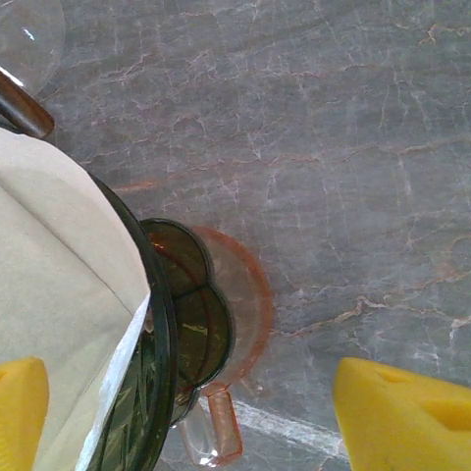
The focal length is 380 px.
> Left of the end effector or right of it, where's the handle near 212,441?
I'd say right.
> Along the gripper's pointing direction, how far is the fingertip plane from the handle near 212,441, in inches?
3.6 inches.
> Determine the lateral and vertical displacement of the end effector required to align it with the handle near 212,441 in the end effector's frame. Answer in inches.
Go 0.6 inches to the right and 6.1 inches down.
